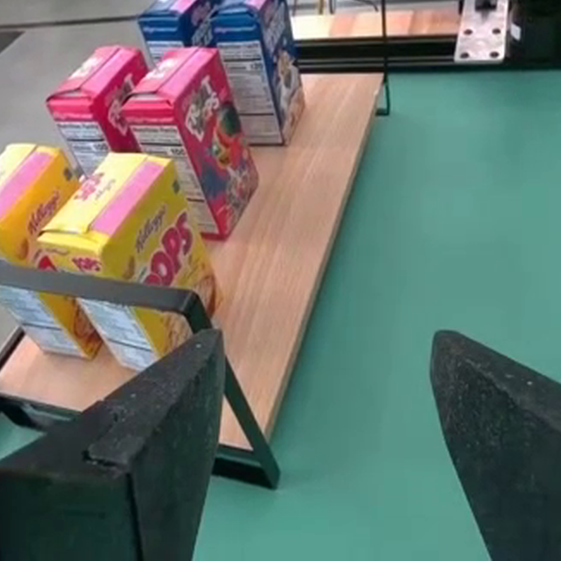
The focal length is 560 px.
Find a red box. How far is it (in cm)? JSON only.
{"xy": [179, 112], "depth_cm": 35.2}
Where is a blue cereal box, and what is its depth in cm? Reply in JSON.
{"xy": [252, 26], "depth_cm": 42.0}
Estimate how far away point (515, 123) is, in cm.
52.4
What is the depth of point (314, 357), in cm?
39.2
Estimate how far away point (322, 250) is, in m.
0.40
